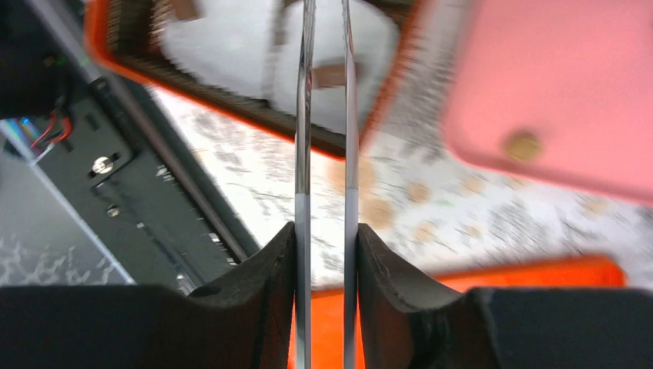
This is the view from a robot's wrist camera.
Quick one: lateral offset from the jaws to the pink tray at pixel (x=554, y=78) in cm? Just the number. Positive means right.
+15.8

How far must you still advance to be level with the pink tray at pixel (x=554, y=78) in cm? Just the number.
12.6

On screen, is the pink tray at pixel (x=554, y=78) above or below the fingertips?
above

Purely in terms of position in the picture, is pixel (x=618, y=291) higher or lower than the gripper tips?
lower

